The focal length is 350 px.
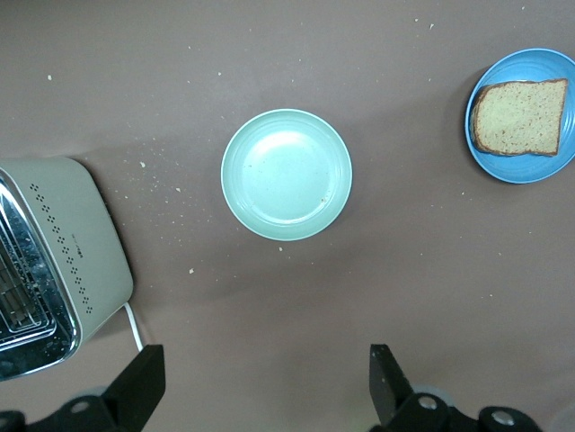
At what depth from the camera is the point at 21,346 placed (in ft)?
1.29

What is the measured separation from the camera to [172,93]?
1.699 feet

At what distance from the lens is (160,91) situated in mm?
516

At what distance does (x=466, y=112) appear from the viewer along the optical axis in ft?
1.72

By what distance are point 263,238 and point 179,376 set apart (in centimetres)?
29.0

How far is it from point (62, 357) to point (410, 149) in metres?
0.55

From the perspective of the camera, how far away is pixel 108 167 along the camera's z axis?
1.751 feet

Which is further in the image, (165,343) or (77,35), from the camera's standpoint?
(165,343)

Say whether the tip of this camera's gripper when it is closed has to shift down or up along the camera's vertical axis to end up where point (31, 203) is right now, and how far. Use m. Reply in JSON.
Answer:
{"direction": "up", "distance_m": 0.080}

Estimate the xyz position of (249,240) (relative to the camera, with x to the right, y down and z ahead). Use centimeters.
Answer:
(-6.7, 3.4, 56.7)

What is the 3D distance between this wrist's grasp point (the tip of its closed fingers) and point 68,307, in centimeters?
33.5

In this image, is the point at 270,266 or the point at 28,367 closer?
the point at 28,367

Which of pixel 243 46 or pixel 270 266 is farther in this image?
pixel 270 266

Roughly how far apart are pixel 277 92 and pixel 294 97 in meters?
0.03

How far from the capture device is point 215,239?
56.4 centimetres

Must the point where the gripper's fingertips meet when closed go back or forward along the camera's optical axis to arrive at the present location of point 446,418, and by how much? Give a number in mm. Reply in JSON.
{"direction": "back", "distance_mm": 67}

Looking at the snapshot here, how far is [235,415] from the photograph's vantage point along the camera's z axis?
0.63m

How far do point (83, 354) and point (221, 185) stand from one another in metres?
0.38

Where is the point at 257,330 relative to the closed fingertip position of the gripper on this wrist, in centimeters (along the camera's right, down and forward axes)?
(-4.6, 12.8, 43.4)

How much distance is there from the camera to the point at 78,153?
20.76 inches

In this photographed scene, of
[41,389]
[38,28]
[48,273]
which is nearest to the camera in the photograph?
[48,273]

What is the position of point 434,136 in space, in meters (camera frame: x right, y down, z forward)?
(0.228, -0.132, 0.548)

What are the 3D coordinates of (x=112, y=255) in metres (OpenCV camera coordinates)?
(-0.260, 0.052, 0.508)

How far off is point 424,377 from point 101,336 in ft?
1.89

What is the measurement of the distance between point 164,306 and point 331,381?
0.32m

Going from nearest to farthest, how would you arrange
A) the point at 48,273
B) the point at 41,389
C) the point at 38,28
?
the point at 48,273, the point at 38,28, the point at 41,389

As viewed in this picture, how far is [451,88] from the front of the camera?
21.06 inches
